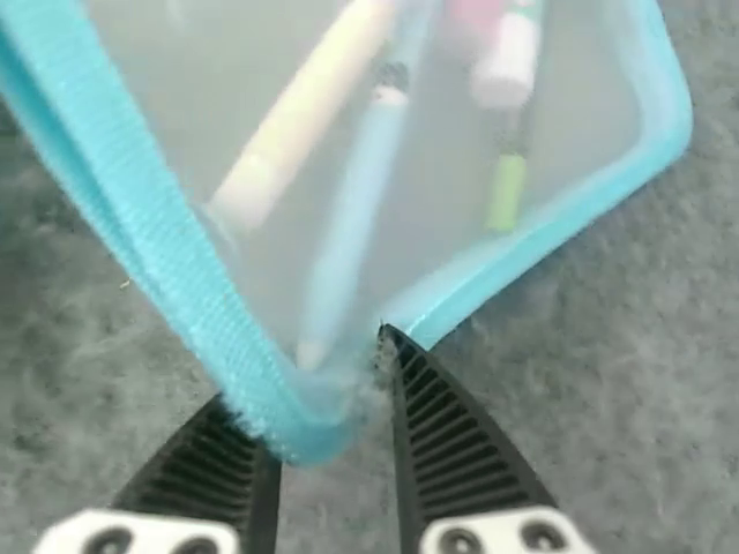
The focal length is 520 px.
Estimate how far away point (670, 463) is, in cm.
19.8
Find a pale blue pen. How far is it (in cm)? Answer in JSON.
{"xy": [367, 172], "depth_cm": 16.0}
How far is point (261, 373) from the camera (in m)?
0.095
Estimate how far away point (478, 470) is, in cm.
8.8
